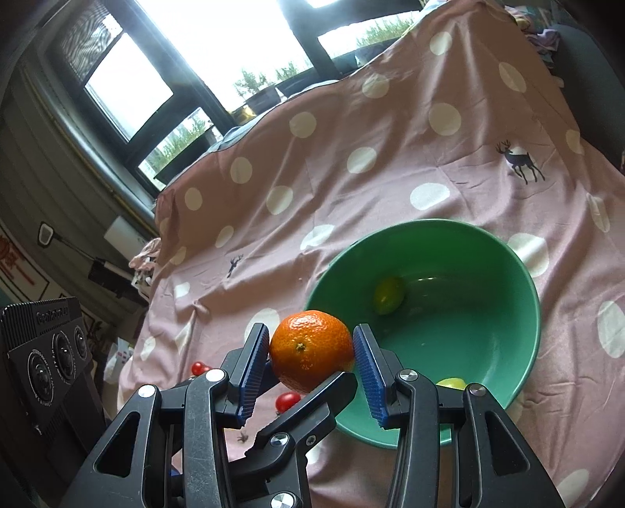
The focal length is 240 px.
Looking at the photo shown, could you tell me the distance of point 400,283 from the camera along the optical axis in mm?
252

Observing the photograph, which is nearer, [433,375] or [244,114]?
[433,375]

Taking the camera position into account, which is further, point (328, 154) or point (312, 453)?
point (328, 154)

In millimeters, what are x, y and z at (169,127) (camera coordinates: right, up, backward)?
(-769, 764, -974)

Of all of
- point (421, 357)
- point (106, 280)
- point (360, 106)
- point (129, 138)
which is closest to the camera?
point (421, 357)

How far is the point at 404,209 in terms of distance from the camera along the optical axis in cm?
34.9

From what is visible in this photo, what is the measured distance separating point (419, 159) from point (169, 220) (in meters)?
0.719

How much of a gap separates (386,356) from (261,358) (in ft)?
0.179

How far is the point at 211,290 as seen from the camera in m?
0.431

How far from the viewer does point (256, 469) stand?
0.186 feet

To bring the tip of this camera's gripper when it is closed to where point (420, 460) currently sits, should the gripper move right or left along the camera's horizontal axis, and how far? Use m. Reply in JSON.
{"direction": "right", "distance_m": 0.026}

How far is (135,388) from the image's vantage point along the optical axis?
401 millimetres

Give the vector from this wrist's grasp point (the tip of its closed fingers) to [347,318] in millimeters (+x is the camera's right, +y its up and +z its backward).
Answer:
(37, -18, -126)

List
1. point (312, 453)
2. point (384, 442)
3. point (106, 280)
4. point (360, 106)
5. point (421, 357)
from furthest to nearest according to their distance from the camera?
point (106, 280) > point (360, 106) > point (421, 357) > point (312, 453) > point (384, 442)

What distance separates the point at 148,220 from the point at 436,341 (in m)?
1.424

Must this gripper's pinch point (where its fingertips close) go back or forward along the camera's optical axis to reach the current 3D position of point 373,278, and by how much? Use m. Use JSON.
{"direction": "forward", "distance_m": 0.131}

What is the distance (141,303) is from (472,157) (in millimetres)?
1782

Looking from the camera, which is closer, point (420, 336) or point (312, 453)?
point (312, 453)

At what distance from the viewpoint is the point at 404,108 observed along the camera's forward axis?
399mm

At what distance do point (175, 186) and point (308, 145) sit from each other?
44.6cm

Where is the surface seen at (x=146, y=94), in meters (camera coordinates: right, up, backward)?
(-0.917, 0.964, -0.830)

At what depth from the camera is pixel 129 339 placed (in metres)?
1.471

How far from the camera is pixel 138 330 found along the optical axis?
1.459 metres

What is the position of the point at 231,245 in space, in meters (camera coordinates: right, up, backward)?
(-0.193, 0.054, -0.557)

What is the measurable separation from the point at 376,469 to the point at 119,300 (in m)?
2.275

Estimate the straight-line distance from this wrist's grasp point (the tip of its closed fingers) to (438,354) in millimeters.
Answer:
153

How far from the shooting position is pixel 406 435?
0.171 ft
